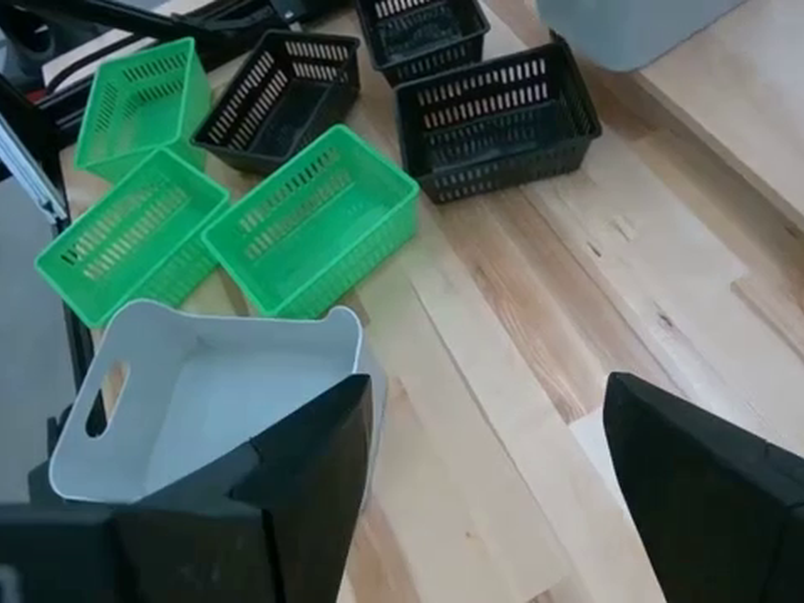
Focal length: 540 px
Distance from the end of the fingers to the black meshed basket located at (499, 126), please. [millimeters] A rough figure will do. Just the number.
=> 443
